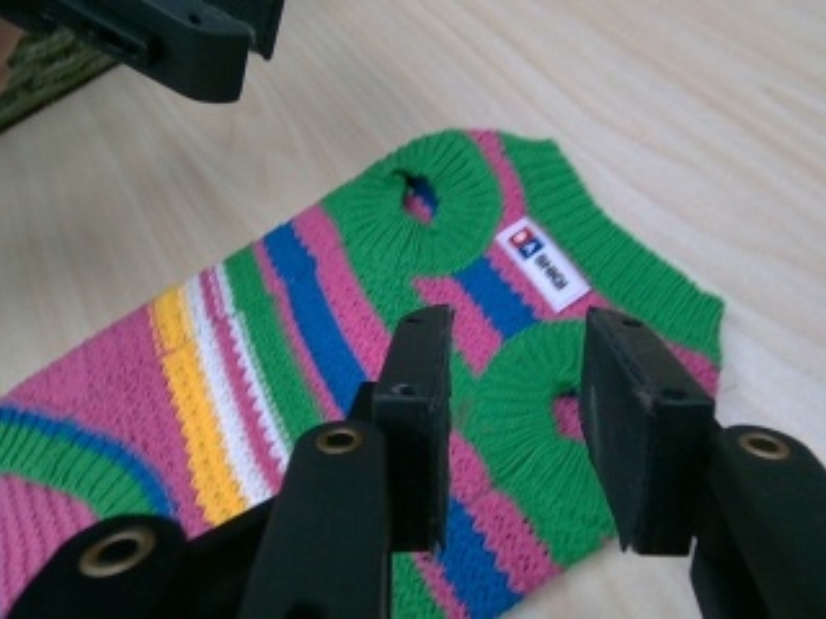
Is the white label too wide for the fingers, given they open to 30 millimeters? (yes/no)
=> no
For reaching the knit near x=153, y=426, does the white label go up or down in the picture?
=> down
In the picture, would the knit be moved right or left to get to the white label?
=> right
